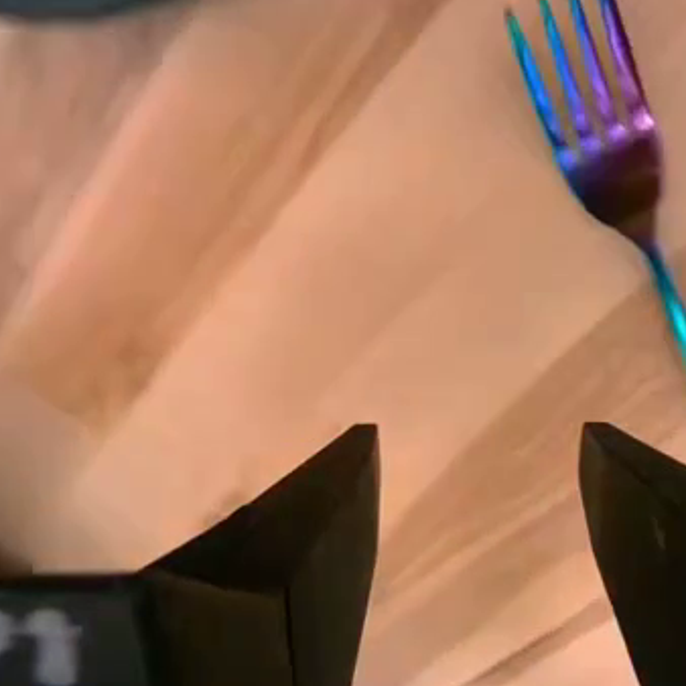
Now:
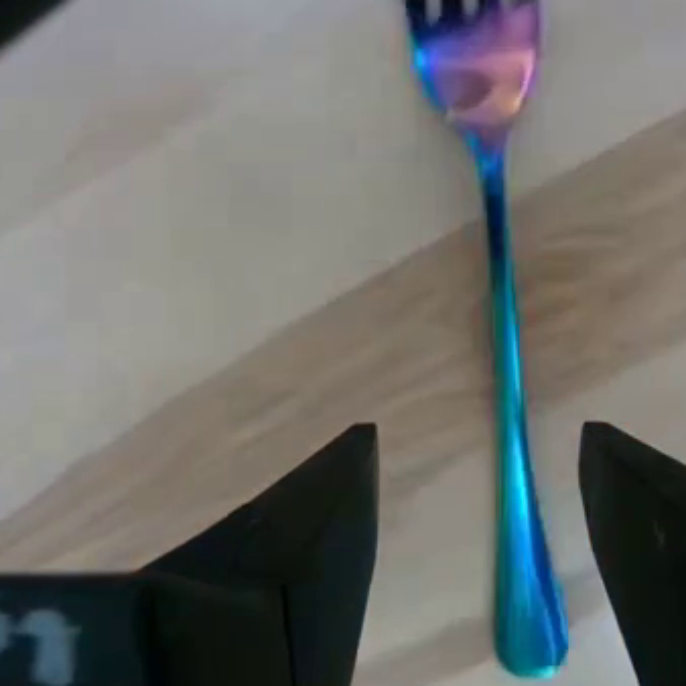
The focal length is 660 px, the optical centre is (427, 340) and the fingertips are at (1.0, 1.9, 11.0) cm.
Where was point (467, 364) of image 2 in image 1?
[664, 371]
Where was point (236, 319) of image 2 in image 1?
[497, 386]
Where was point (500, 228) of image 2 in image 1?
[664, 277]
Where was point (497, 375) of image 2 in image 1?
[685, 373]
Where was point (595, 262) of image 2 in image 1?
out of view
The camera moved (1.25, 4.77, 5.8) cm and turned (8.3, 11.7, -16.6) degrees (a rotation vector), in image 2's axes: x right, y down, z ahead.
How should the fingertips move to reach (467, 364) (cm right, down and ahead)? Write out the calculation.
Same point in image 1: (664, 371)
Lens distortion: small
With the camera's turn undone = (664, 371) rotated by (-8.3, -11.7, 16.6) degrees = (494, 510)
Parallax in y = 510 - 364 = 146 px
Pixels from centre = 510 - 340 = 170 px
Depth = (focal length × move down - pixels from centre × move ahead) / parallax = (660 × 4.77 - 170 × 5.8) / 146 = (3148.2 - 986) / 146 = 2162.2 / 146 = 14.8 cm
Right of the camera = (x - centre x) × depth / focal length = (467 - 427) × 14.8 / 660 = 0.9 cm
Down from the camera = (y - centre y) × depth / focal length = (364 - 340) × 14.8 / 660 = 0.5 cm
Offset = (right, down, depth) - fingertips = (0.9, 0.5, 14.8) - (1.0, 1.9, 11.0) = (-0.1, -1.4, 3.8) cm
Is that point where the fingertips would close? no
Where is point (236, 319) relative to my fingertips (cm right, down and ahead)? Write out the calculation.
Same point in image 1: (497, 386)
Lens distortion: small
With the camera's turn undone = (497, 386) rotated by (-8.3, -11.7, 16.6) degrees = (333, 482)
Parallax in y = 482 - 319 = 163 px
Pixels from centre = 482 - 340 = 142 px
Depth = (focal length × move down - pixels from centre × move ahead) / parallax = (660 × 4.77 - 142 × 5.8) / 163 = (3148.2 - 823.6) / 163 = 2324.6 / 163 = 14.3 cm
Right of the camera = (x - centre x) × depth / focal length = (236 - 427) × 14.3 / 660 = -4.1 cm
Down from the camera = (y - centre y) × depth / focal length = (319 - 340) × 14.3 / 660 = -0.5 cm
Offset = (right, down, depth) - fingertips = (-4.1, -0.5, 14.3) - (1.0, 1.9, 11.0) = (-5.1, -2.4, 3.3) cm
Is that point where the fingertips would close? no
